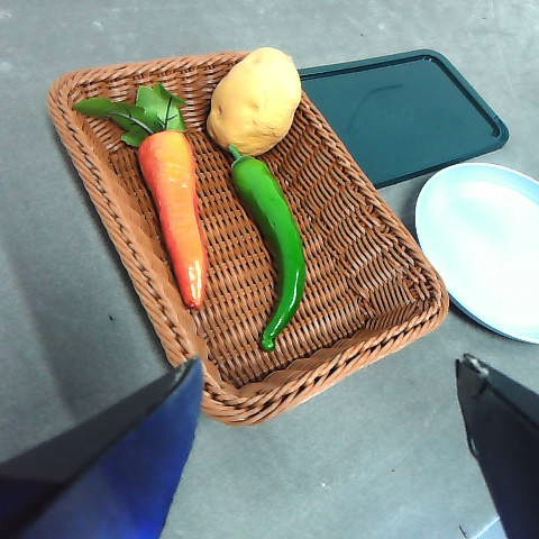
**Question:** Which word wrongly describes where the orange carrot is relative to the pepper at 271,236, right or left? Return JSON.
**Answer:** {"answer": "right"}

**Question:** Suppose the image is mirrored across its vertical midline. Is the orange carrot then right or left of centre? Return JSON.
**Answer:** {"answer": "right"}

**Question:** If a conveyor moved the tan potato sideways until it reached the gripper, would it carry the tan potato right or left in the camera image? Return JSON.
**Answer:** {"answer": "right"}

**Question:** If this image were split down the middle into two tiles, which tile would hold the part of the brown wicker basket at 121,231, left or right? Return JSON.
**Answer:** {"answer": "left"}

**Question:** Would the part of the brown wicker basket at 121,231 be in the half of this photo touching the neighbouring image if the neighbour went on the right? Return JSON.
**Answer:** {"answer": "no"}

